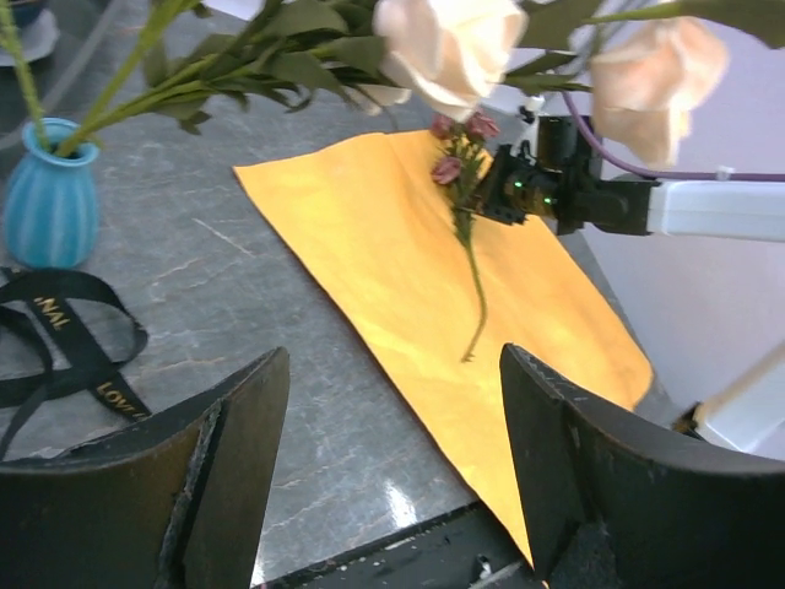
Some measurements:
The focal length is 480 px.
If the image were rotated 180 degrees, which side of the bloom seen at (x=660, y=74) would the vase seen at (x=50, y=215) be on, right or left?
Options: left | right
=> right
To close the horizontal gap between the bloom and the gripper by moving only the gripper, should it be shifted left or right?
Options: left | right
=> right
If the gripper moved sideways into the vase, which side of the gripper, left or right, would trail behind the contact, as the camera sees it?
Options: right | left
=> right
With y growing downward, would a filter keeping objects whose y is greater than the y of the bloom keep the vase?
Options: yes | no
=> yes
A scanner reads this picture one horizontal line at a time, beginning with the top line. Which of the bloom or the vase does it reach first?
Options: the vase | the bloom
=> the bloom
